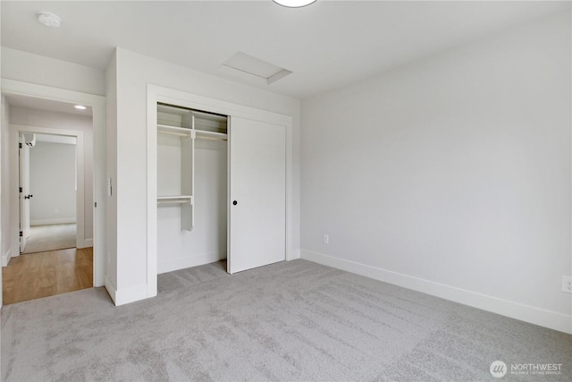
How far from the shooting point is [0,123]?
2.80 metres

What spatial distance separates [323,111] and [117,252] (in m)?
3.14

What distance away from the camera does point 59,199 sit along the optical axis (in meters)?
8.43

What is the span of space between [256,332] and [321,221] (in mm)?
2190

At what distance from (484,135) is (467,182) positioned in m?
0.46

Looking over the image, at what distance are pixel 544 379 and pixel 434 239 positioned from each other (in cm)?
139

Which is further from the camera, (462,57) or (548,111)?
(462,57)

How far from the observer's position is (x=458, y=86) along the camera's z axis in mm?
2705

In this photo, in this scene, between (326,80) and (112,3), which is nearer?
(112,3)

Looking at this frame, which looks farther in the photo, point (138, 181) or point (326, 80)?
point (326, 80)

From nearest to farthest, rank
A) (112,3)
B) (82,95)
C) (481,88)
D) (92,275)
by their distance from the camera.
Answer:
(112,3), (481,88), (82,95), (92,275)

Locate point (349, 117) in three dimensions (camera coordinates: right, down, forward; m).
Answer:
(0.85, -0.99, 3.72)

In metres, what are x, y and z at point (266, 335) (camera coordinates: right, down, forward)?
(-0.15, 1.12, 2.13)

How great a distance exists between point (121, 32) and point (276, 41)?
1.37 metres

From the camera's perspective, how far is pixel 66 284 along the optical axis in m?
3.28

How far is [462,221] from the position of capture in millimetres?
2707

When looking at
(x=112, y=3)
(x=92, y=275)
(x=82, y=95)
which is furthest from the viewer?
(x=92, y=275)

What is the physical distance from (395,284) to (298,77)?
277 cm

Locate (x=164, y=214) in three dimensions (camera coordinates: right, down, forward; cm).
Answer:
(-163, 31, 371)

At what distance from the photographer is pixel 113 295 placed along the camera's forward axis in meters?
2.74

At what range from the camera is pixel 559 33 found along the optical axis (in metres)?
2.17

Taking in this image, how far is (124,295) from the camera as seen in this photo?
8.90ft

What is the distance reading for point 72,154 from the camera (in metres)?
8.64
